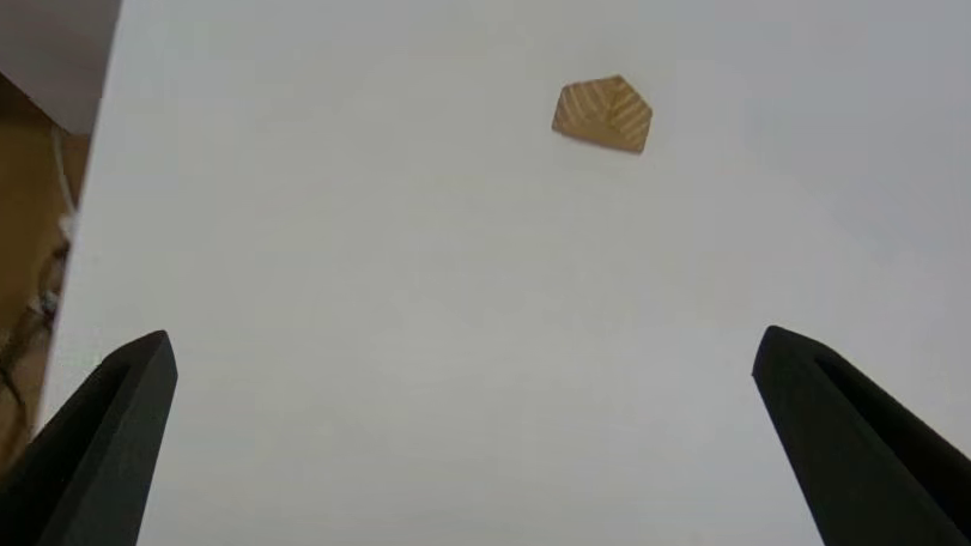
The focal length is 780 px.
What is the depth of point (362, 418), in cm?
38.1
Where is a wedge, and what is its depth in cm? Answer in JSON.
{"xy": [602, 115], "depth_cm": 38.5}
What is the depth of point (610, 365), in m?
0.38
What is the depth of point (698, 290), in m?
0.39
